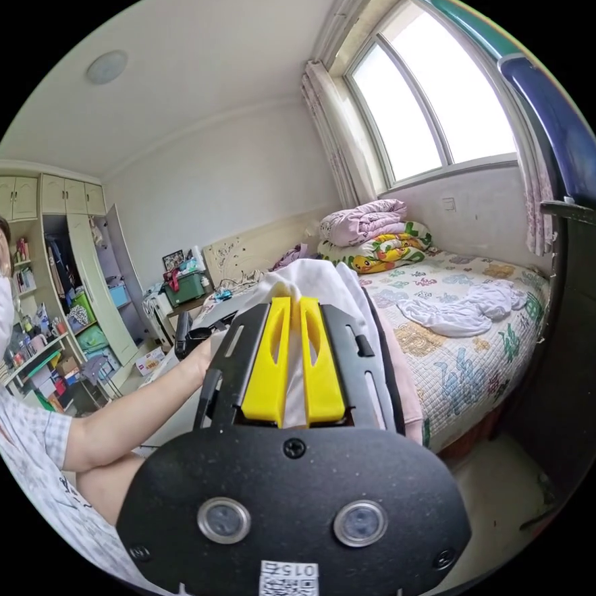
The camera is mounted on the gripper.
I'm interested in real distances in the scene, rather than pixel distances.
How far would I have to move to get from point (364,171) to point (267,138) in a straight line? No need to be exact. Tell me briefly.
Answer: Straight-line distance, point (364,171) to point (267,138): 62 in.
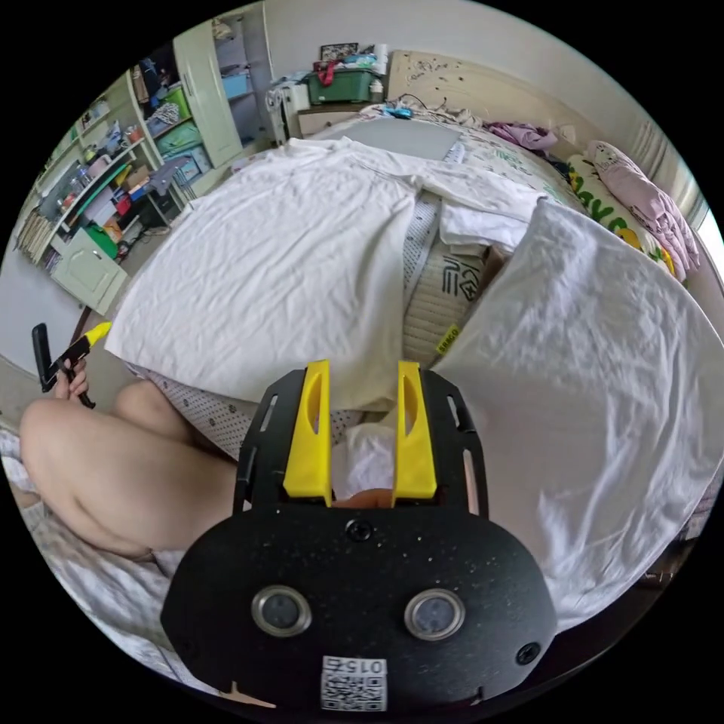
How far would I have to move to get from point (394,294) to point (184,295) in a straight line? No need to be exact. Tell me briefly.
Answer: Straight-line distance, point (394,294) to point (184,295): 13 in.
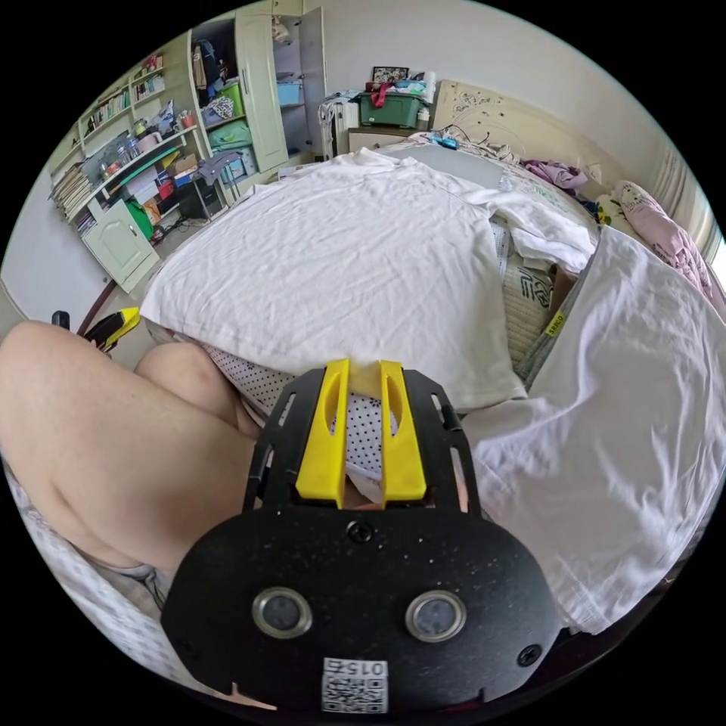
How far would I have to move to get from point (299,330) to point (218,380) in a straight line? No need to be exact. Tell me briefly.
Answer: Straight-line distance, point (299,330) to point (218,380): 5 in.
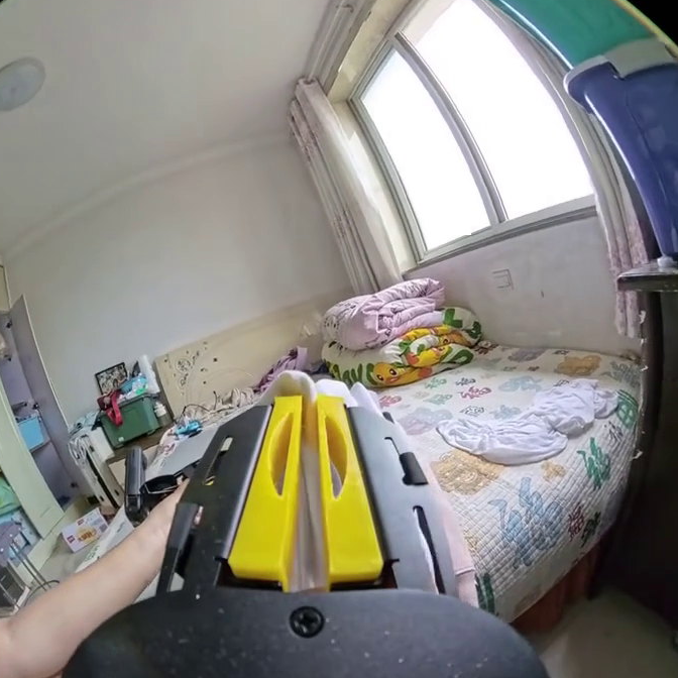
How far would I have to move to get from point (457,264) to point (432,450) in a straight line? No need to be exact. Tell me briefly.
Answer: Straight-line distance, point (457,264) to point (432,450): 49 in.
